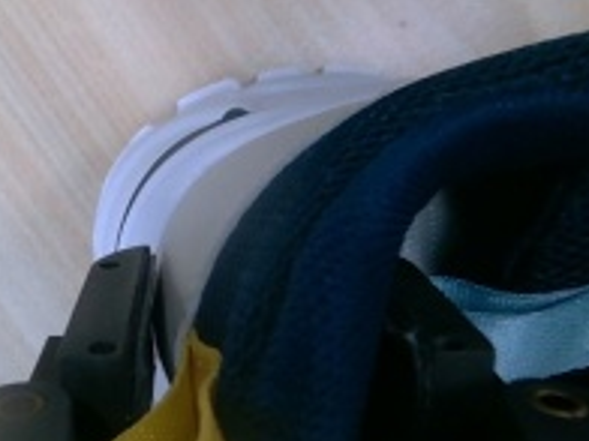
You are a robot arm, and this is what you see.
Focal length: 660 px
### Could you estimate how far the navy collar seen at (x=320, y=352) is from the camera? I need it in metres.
0.072 m

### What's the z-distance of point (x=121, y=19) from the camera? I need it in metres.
0.148 m

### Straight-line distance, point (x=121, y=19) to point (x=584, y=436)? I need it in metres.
0.125 m

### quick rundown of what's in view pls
A shoe with a dark navy padded collar, a whitish sole and a bit of yellow fabric fills most of the frame, sitting over a pale wood-look surface. Light blue material shows inside its opening. Two black gripper fingers come in from the bottom, one outside the shoe and one inside the opening.

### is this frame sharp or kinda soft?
It's fairly soft and low-res, with fine detail smeared and the dark areas losing texture.

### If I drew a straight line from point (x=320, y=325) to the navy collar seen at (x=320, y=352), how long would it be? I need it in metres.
0.003 m

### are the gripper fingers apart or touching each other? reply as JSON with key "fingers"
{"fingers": "apart"}

